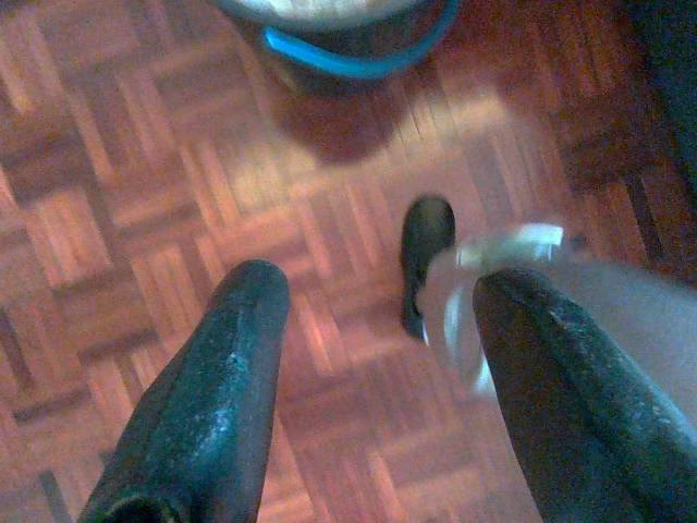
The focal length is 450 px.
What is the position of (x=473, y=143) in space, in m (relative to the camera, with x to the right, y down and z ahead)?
(0.176, -0.166, 0.619)

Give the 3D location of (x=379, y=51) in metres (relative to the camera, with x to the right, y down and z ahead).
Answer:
(0.028, -0.186, 0.390)

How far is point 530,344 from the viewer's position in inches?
2.98

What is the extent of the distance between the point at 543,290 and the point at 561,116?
62.8 cm

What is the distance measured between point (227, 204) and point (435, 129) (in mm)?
316

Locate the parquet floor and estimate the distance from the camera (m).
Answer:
(142,195), 0.644 m

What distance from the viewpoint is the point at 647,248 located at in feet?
2.034

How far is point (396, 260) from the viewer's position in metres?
0.633

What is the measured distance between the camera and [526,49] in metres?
0.611

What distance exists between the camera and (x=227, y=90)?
2.068 feet

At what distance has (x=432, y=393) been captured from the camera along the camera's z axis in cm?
64.4

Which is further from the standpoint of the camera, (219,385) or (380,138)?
(380,138)

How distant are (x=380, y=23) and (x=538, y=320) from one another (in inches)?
12.93

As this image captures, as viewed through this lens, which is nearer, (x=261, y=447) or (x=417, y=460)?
(x=261, y=447)

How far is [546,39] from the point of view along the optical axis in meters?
0.609

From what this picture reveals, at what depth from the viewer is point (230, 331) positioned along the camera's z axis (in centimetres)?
6.9

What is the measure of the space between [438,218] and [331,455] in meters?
0.382

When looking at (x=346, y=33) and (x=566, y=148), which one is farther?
(x=566, y=148)
